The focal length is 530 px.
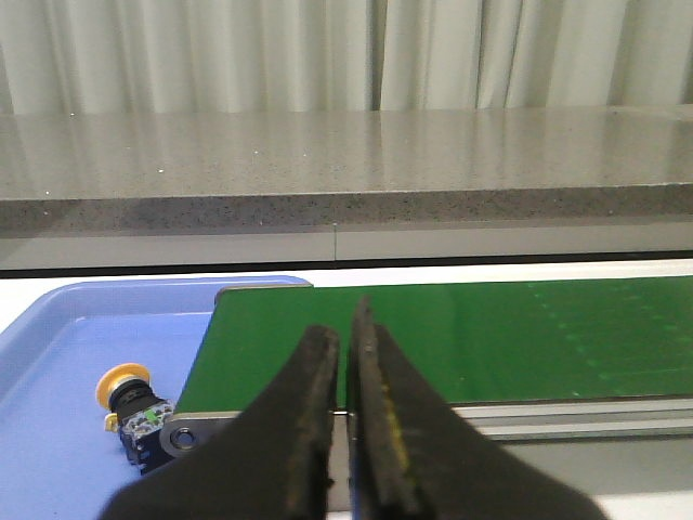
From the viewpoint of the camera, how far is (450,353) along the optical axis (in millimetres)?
348

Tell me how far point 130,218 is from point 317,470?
578 mm

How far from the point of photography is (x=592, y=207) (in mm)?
606

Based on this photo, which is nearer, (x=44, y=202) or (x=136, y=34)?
(x=44, y=202)

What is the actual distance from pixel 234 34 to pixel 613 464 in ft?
3.355

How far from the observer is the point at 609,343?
0.354m

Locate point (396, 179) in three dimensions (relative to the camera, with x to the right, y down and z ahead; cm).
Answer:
(6.0, -6.9, 64.4)

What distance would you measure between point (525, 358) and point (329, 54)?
3.006 feet

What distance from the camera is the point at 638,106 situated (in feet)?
3.744

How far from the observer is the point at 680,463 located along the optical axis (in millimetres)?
320

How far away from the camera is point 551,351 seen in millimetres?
348

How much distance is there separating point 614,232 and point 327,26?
728 mm

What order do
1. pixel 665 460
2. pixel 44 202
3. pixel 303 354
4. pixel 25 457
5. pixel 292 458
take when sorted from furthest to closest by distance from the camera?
pixel 44 202
pixel 25 457
pixel 665 460
pixel 303 354
pixel 292 458

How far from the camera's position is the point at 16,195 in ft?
1.976

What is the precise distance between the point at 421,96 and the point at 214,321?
88.8cm

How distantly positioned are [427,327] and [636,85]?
1.052 metres

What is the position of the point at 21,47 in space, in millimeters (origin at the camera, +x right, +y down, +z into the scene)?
(-652, -377, 1068)

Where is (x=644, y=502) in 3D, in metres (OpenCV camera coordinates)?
(0.180, 0.161, 0.323)

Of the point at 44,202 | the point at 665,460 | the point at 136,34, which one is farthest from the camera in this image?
the point at 136,34

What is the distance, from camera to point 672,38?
3.736 ft

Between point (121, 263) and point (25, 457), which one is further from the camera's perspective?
point (121, 263)

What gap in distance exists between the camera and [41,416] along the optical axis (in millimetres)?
394

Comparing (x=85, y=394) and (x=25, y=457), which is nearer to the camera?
(x=25, y=457)
